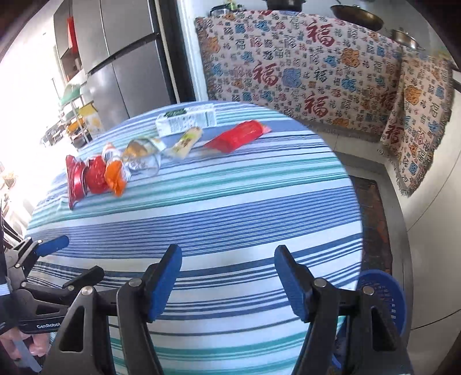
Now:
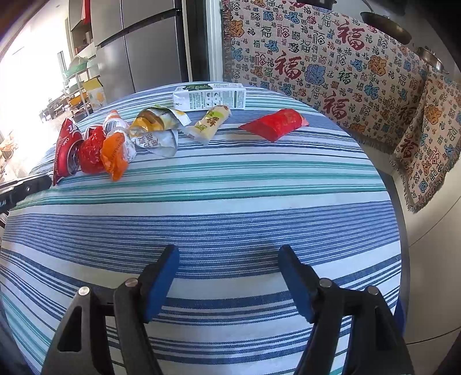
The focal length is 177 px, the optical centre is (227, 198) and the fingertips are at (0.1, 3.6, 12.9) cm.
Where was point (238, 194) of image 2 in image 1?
[205, 197]
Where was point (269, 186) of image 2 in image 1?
[229, 188]
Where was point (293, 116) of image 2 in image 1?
[252, 127]
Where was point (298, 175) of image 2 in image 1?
[254, 176]
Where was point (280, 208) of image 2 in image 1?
[237, 203]
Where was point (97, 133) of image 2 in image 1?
[98, 161]
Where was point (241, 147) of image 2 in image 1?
[209, 160]
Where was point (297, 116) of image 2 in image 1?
[256, 126]
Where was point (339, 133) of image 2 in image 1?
[303, 133]
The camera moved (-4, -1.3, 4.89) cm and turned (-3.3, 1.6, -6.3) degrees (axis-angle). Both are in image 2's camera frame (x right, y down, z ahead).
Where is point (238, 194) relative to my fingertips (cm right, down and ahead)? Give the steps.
Match in image 1: (205, 197)
Lens distortion: small
Without the rotation = (205, 197) rotated by (3.3, -1.6, 6.3) degrees = (201, 184)
Shift in x = 201 - 238 = -37 px
Pixels from centre = 201 - 227 = -26 px
Depth = (focal length × move right - pixels from centre × move ahead) / shift = (177 × (-4) - (-26) × 4.89) / (-37) = (-708 - (-127.14)) / (-37) = -580.86 / (-37) = 15.7 cm
Right of the camera = (x - centre x) × depth / focal length = (238 - 227) × 15.7 / 177 = 1.0 cm
Down from the camera = (y - centre y) × depth / focal length = (194 - 198) × 15.7 / 177 = -0.4 cm
Offset = (right, down, depth) - fingertips = (1.0, -0.4, 15.7) - (0.1, 3.6, 12.9) = (0.9, -4.0, 2.8) cm
Would closing now pinch that exact spot? no
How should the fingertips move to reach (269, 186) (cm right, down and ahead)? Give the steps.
Match in image 1: (229, 188)
Lens distortion: small
Without the rotation = (229, 188) rotated by (3.3, -1.6, 6.3) degrees = (226, 178)
Shift in x = 226 - 269 = -43 px
Pixels from centre = 226 - 227 = -1 px
Depth = (focal length × move right - pixels from centre × move ahead) / shift = (177 × (-4) - (-1) × 4.89) / (-43) = (-708 - (-4.89)) / (-43) = -703.11 / (-43) = 16.4 cm
Right of the camera = (x - centre x) × depth / focal length = (269 - 227) × 16.4 / 177 = 3.9 cm
Down from the camera = (y - centre y) × depth / focal length = (186 - 198) × 16.4 / 177 = -1.1 cm
Offset = (right, down, depth) - fingertips = (3.9, -1.1, 16.4) - (0.1, 3.6, 12.9) = (3.8, -4.7, 3.5) cm
Would closing now pinch that exact spot? no
